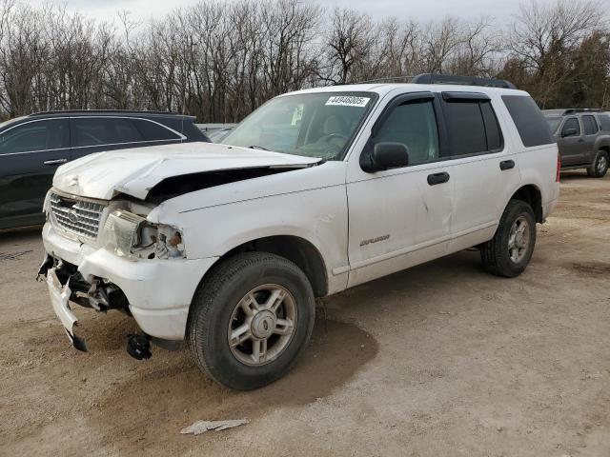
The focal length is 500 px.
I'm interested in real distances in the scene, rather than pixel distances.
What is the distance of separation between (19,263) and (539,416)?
19.2ft

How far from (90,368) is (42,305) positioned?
156 cm

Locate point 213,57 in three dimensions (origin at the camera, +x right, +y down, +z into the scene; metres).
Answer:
(-5.97, -11.11, 32.78)

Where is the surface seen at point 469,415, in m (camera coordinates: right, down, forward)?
(0.94, 1.07, 2.89)

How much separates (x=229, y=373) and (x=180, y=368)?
64cm

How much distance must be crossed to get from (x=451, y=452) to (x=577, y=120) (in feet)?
48.8

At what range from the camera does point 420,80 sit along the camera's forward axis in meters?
4.62

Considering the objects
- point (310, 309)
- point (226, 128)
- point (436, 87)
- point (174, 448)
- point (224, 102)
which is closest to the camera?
point (174, 448)

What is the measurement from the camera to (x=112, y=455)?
102 inches

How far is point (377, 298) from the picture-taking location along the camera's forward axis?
15.7 feet

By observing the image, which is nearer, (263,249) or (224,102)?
(263,249)

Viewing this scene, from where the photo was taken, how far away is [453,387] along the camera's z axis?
319 centimetres

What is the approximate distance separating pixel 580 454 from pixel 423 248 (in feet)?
6.36

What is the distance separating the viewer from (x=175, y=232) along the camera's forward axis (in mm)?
2727

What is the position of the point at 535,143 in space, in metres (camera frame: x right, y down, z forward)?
(2.44, -0.90, 5.36)

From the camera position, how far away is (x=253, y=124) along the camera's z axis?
15.0 feet

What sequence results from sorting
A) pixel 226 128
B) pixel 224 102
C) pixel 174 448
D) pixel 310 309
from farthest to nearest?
pixel 224 102 > pixel 226 128 > pixel 310 309 > pixel 174 448

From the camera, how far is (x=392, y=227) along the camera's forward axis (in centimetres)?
384

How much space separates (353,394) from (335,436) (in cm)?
45

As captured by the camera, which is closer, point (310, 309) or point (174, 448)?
point (174, 448)

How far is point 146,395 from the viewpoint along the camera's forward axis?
314cm

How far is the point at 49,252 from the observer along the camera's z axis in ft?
11.7

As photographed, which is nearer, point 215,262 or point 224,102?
point 215,262
